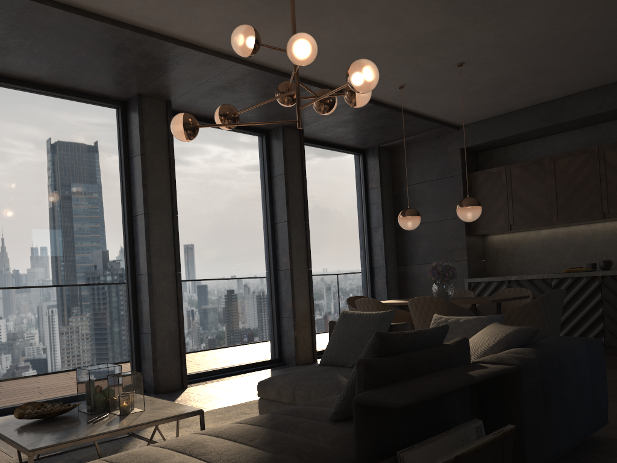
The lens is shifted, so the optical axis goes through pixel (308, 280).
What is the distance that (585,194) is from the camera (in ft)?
20.8

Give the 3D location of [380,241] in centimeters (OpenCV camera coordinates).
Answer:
(108, -58, 800)

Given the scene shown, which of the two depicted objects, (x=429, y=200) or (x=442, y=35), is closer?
(x=442, y=35)

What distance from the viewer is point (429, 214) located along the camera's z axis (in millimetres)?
7754

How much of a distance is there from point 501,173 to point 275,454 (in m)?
6.13

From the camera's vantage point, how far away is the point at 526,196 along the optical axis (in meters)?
6.86

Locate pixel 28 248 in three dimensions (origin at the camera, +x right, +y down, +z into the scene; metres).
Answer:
(-2.55, -0.29, 4.83)

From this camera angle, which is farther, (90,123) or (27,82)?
(90,123)

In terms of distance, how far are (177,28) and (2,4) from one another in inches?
46.7

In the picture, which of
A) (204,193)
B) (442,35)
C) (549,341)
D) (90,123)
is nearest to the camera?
(549,341)

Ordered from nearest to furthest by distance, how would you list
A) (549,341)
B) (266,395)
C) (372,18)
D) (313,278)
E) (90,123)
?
(549,341) → (266,395) → (372,18) → (90,123) → (313,278)

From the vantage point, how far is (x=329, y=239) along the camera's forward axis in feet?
24.8

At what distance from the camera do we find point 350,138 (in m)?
7.47

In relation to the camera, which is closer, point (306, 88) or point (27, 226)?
point (306, 88)

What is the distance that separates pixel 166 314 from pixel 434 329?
3.63m

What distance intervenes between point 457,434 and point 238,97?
14.7 ft

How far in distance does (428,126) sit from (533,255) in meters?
2.23

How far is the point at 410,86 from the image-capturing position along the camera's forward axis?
5.71 m

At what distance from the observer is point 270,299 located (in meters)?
6.78

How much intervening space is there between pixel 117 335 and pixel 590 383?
4.25 metres

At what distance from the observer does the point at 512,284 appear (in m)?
6.81

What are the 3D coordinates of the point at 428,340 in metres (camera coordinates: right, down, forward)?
(0.54, 0.27, 2.40)

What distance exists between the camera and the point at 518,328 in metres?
2.90
